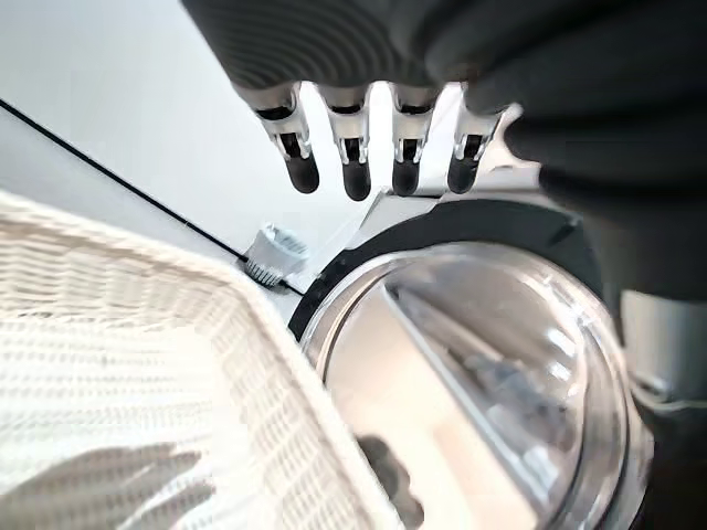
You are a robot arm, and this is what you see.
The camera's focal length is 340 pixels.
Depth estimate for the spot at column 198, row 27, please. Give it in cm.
That's 6.7 cm.

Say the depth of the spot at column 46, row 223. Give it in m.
Somewhere near 0.213 m.

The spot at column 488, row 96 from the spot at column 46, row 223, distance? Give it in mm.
I'd say 266 mm.

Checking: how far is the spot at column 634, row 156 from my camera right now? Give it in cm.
5.5 cm from the camera.

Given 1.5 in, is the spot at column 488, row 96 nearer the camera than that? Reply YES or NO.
NO

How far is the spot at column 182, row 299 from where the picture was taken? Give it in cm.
The spot at column 182, row 299 sits about 29.9 cm away.

